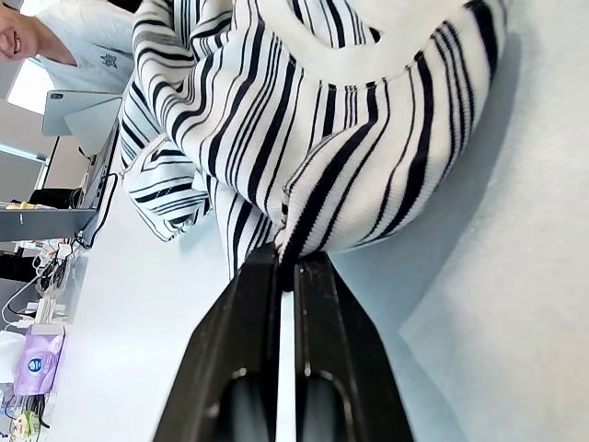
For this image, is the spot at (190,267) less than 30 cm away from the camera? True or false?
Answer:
True.
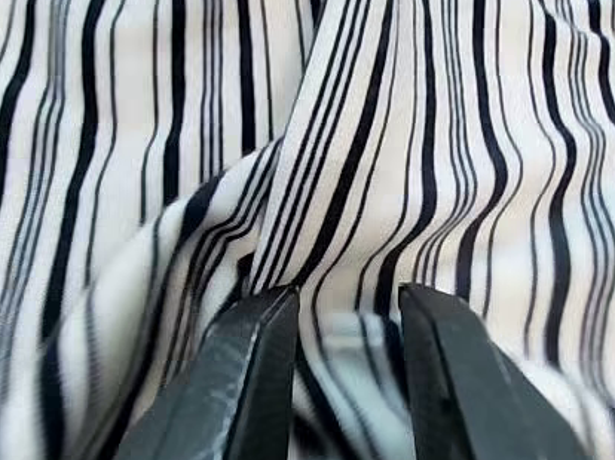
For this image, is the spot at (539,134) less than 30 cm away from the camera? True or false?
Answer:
True.
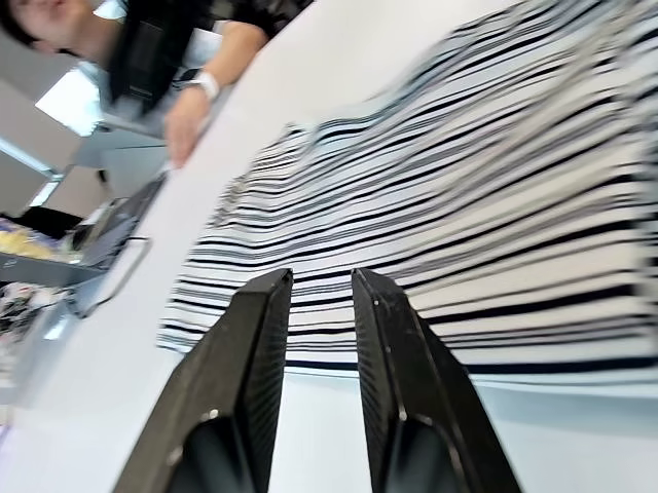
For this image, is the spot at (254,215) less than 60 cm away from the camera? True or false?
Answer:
True.
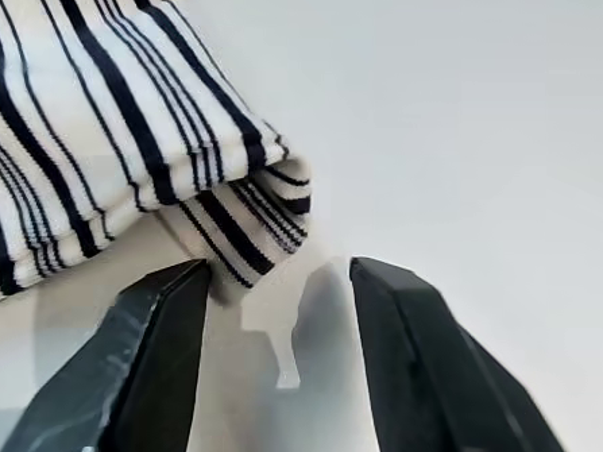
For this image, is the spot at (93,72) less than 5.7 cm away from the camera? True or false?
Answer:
False.
